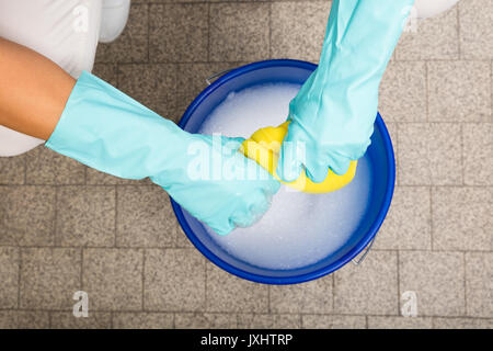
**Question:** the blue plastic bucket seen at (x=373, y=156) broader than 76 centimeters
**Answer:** No.

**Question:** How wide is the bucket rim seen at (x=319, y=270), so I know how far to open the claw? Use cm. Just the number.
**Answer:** 30.0

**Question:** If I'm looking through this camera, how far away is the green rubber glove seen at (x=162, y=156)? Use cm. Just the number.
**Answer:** 69.0

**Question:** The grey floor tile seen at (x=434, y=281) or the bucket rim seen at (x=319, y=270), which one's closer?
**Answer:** bucket rim

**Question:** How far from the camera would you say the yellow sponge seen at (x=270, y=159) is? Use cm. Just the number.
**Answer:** 74.3

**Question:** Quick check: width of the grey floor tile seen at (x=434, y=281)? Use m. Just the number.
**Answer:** 0.106

